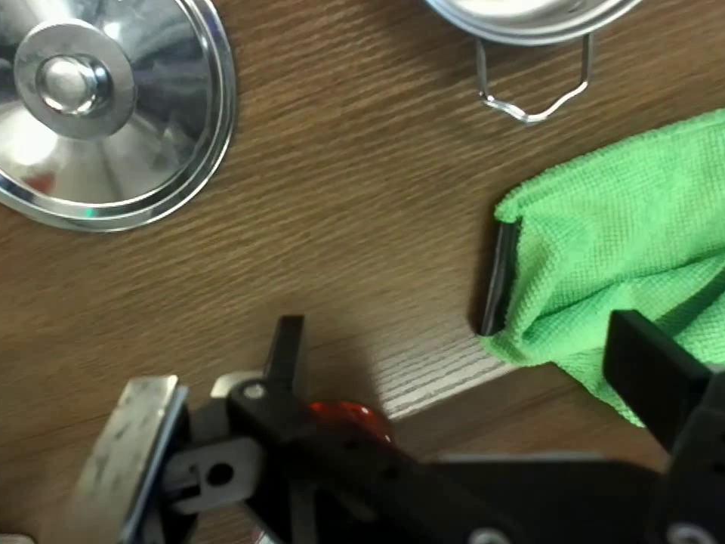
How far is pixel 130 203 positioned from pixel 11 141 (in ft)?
0.136

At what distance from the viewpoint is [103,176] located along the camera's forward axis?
195 mm

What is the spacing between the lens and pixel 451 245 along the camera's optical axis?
22.3 cm

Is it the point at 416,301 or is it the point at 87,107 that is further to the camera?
the point at 416,301

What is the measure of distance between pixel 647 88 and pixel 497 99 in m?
0.058

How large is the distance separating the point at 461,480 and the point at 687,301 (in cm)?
19.1

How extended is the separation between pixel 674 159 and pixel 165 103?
19.0 cm

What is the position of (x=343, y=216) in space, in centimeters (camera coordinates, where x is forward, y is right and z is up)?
(21.3, -0.7, 2.1)

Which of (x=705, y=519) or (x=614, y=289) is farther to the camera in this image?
(x=614, y=289)

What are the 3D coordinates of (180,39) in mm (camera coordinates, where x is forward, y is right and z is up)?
(181, -59, 76)

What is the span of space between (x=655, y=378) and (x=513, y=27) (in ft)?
0.356

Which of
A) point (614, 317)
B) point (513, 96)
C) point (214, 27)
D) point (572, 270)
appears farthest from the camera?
point (572, 270)

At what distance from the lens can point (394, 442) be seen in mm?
259

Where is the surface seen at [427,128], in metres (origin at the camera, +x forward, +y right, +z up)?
(0.203, 0.024, 0.053)

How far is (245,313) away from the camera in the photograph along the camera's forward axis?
22.4cm

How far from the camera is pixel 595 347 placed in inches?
9.30

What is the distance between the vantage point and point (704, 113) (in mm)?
213

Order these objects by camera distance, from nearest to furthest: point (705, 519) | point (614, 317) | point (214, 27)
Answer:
1. point (705, 519)
2. point (614, 317)
3. point (214, 27)

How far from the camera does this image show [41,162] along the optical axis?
19.0cm

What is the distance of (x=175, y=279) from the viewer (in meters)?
0.214

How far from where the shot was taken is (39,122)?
18.6 centimetres

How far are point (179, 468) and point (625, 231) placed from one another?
0.190m
